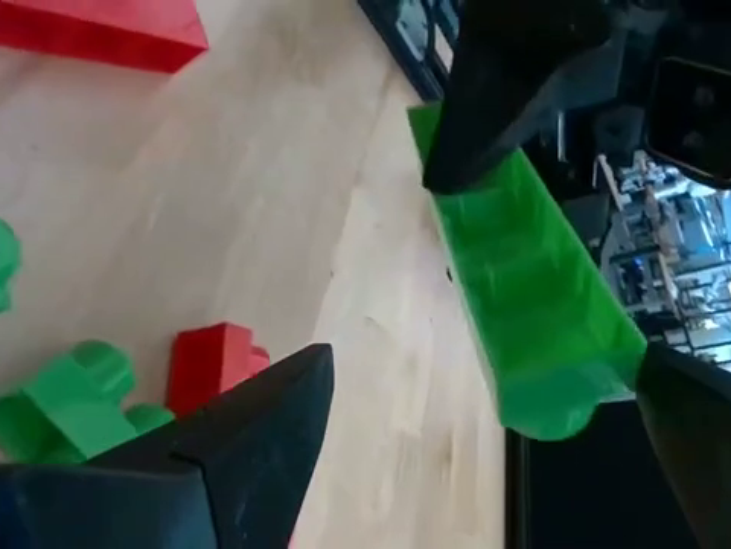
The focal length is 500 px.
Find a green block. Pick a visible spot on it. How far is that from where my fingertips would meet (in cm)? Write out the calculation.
Where the fingertips would meet: at (479, 362), depth ≈ 10.9 cm
Green block: at (561, 340), depth ≈ 10.5 cm
Ahead = object depth − fingertip depth = 10.5 − 10.9 = -0.4 cm
Right of the fingertips ≈ 1.7 cm
Down from the fingertips ≈ -0.5 cm
Total distance = √(ahead² + right² + down²) = √((-0.4)² + 1.7² + (-0.5)²) = 1.8 cm
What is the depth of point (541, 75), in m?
0.157
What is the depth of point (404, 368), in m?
0.399
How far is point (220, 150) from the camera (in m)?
0.283
